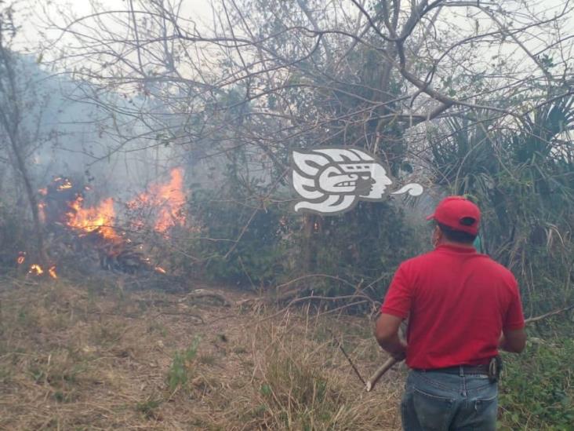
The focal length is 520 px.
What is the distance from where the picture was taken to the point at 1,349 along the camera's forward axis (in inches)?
191

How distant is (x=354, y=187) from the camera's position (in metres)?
6.69

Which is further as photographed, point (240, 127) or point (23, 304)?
point (240, 127)

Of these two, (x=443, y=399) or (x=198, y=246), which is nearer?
(x=443, y=399)

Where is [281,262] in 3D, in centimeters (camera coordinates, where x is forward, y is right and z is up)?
(810, -8, -74)

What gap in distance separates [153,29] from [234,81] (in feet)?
9.90

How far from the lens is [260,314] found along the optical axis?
6172mm

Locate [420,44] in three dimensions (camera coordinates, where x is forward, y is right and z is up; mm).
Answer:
(7660, 1981, 2532)

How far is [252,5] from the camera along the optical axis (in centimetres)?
960

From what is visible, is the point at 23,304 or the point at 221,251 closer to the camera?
the point at 23,304

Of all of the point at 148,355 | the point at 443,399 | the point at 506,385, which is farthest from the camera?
the point at 148,355

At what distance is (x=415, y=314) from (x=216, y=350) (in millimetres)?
3497

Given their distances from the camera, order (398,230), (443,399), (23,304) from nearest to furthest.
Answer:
(443,399) < (23,304) < (398,230)

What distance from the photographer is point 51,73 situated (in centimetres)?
1048

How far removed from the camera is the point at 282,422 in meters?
3.64

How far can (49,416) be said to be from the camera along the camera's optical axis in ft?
12.4

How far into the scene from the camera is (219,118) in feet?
26.3

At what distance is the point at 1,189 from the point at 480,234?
8597 mm

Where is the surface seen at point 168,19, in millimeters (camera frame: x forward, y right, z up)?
(7000, -1608, 2654)

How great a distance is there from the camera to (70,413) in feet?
12.8

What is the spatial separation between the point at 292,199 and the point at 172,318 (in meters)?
2.26

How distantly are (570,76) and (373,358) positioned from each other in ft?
14.6

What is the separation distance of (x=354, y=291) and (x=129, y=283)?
11.6 ft
